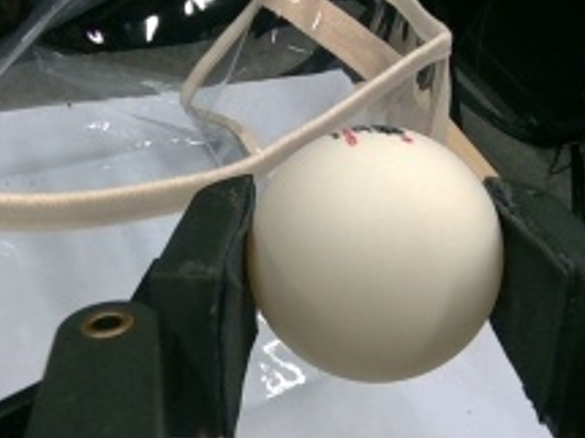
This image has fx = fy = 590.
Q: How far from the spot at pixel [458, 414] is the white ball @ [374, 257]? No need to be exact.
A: 0.31 m
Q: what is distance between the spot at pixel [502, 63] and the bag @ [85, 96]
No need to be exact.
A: 1.32 m
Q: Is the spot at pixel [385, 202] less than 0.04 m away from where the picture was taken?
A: no
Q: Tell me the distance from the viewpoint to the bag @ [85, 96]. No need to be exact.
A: 0.43 m
